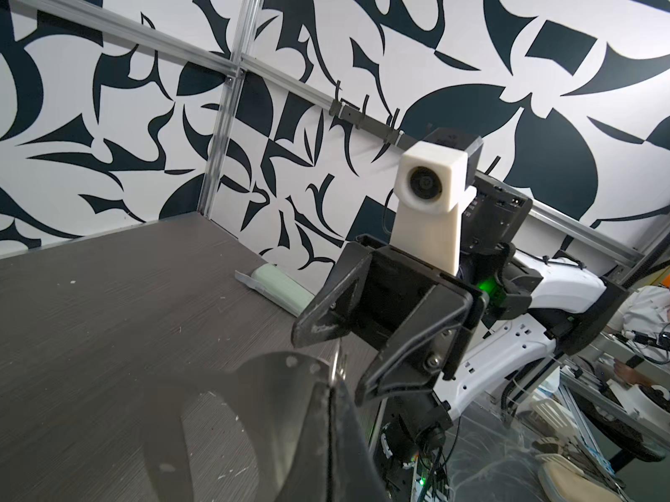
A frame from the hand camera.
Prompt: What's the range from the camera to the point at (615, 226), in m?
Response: ~0.578 m.

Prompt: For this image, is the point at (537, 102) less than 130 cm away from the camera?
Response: Yes.

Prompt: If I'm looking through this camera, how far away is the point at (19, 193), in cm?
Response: ~49.7 cm.

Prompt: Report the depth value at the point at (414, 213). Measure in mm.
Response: ~193 mm.

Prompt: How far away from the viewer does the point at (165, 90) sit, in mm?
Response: ~640 mm.

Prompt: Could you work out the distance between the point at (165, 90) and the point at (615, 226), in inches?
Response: ~40.0 in.

